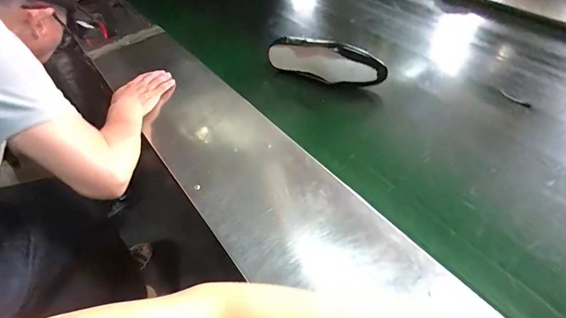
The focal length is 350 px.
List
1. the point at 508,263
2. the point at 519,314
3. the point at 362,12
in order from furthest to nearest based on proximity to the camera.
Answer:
the point at 362,12 > the point at 508,263 > the point at 519,314

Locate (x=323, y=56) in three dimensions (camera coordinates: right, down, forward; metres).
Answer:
(0.092, -0.231, 0.784)

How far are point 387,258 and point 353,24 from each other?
0.764 m

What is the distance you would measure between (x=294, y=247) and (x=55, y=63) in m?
1.261

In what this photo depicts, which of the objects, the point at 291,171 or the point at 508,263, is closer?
the point at 508,263

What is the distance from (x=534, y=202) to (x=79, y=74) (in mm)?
1504

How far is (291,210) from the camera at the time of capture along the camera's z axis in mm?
566

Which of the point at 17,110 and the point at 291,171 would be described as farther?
the point at 291,171

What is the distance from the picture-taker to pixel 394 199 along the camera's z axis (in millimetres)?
580

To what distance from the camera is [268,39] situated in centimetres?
112.3

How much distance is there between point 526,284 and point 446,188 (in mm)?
173

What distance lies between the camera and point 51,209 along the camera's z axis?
86.4cm

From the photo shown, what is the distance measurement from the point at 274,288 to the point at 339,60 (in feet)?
1.951

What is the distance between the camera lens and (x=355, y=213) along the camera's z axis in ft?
1.751

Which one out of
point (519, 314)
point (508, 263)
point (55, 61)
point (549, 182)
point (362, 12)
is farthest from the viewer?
point (55, 61)

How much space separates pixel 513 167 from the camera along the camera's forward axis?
0.599 metres

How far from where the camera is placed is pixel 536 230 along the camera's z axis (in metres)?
0.531

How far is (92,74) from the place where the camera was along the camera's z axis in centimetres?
136.0

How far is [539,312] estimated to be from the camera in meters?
0.451

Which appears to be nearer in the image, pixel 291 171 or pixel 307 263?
pixel 307 263

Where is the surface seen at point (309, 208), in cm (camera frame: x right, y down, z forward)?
(4.3, 8.1, 56.5)

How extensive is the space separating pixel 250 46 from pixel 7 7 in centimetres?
87.0

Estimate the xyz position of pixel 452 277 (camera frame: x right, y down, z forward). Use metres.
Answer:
(0.228, 0.159, 0.464)
